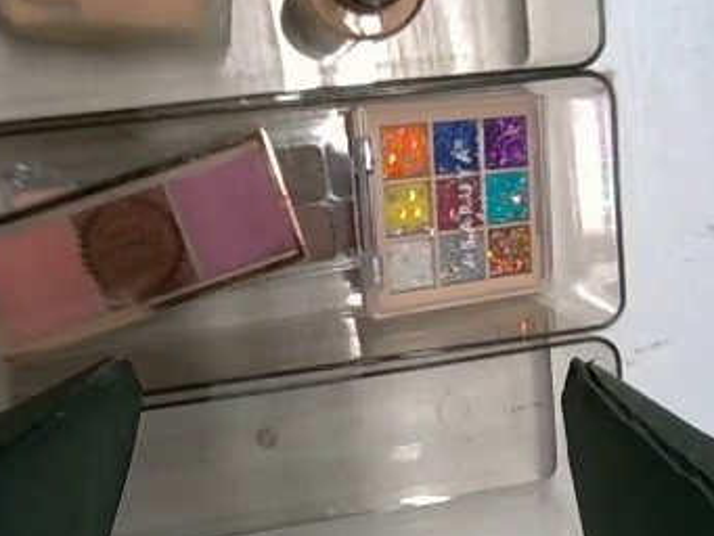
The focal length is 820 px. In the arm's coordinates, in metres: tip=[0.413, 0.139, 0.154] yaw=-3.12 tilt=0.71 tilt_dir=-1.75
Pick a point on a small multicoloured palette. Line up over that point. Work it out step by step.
Small multicoloured palette: at (447, 204)
Going straight down, the gripper lands at: (297, 266)
Error right in the image: about 0.051 m
Error up in the image: about 0.020 m
Image right, in the arm's axes = (cos(yaw), sin(yaw)) = (cos(-3.12), sin(-3.12)) = (-1.000, -0.022)
Image up, in the arm's axes = (-sin(yaw), cos(yaw)) = (0.022, -1.000)
Move = error right * image right + error up * image up = 0.051 * (-1.000, -0.022) + 0.020 * (0.022, -1.000) = (-0.051, -0.021) m
Goal = tip + move = (0.413, 0.139) + (-0.051, -0.021) = (0.362, 0.118) m
Length of the move = sqrt((-0.051)^2 + (-0.021)^2) = 0.055 m
Lined up already (within 0.02 m)? 0.055 >= 0.02, so no
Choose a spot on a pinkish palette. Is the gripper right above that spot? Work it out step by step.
Pinkish palette: at (132, 241)
Going straight down, the gripper lands at: (297, 266)
Error right in the image: about -0.053 m
Error up in the image: about 0.009 m
Image right, in the arm's axes = (cos(yaw), sin(yaw)) = (cos(-3.12), sin(-3.12)) = (-1.000, -0.022)
Image up, in the arm's axes = (-sin(yaw), cos(yaw)) = (0.022, -1.000)
Move = error right * image right + error up * image up = -0.053 * (-1.000, -0.022) + 0.009 * (0.022, -1.000) = (0.053, -0.008) m
Goal = tip + move = (0.413, 0.139) + (0.053, -0.008) = (0.466, 0.131) m
Length of the move = sqrt(0.053^2 + (-0.008)^2) = 0.054 m
Lined up (within 0.02 m)? 0.054 >= 0.02, so no
